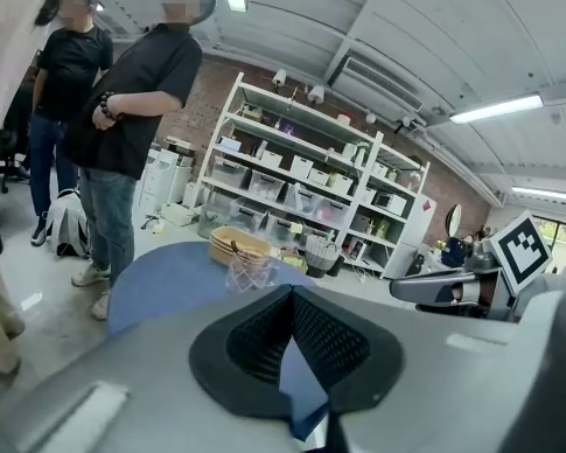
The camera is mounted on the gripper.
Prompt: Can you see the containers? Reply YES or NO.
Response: YES

